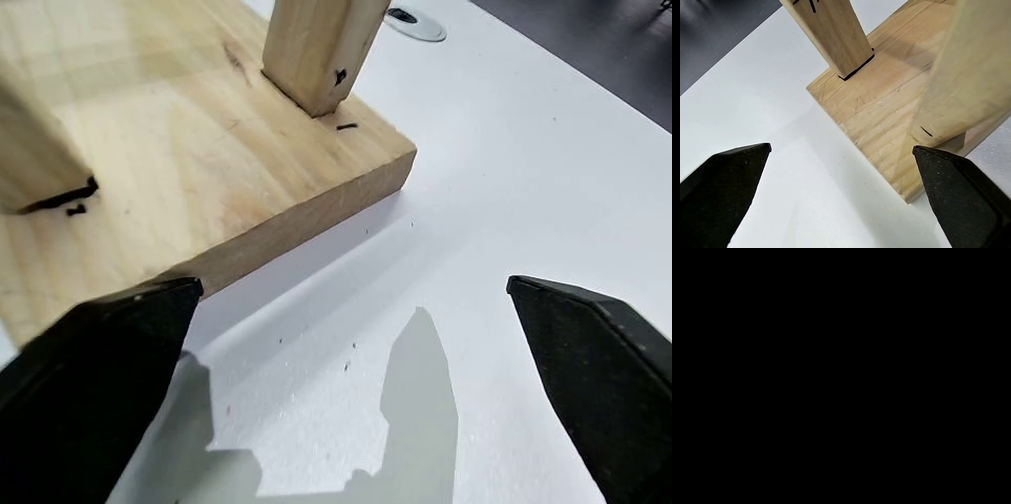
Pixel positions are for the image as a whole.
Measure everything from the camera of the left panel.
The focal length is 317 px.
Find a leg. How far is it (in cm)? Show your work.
Position in the image: (314, 41)
Edge pixels: (269, 21), (362, 64)
Apparent size = sqrt((362 - 269)^2 + (64 - 21)^2) = 102 px
True size: about 3.9 cm
Depth = focal length * true size / apparent size = 317 * 3.9 / 102 = 12.1 cm
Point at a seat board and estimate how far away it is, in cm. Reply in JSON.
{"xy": [158, 127], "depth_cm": 11.0}
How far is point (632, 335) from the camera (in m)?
0.057
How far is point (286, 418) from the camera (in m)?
0.094
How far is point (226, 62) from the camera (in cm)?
14.3
